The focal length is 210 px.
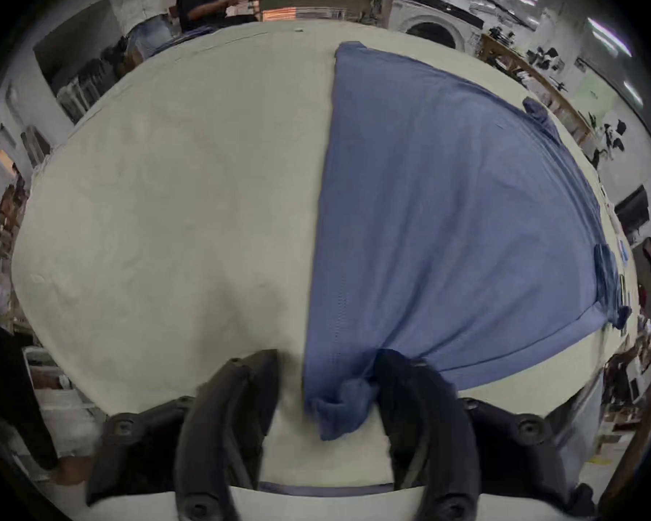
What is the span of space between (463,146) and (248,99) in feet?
0.781

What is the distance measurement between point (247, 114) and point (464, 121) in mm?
254

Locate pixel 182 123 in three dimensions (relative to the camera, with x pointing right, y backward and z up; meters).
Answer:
(-0.153, -0.155, 0.148)

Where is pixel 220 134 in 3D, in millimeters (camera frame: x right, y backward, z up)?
(-98, -154, 118)

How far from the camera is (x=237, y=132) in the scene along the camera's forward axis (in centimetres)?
15.6

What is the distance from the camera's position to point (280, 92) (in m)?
0.172

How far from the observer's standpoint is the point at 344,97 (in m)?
0.174

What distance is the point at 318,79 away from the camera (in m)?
0.184

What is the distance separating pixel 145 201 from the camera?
13.9 centimetres

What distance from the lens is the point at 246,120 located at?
0.159 metres

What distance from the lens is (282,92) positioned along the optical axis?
172 mm

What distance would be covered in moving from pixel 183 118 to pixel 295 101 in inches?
4.97

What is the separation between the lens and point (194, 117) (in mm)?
158

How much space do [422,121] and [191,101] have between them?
271mm

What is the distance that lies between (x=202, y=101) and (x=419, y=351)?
0.349 m

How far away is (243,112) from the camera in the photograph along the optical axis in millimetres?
160

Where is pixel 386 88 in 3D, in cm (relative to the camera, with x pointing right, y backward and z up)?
(7.1, -18.0, 20.1)
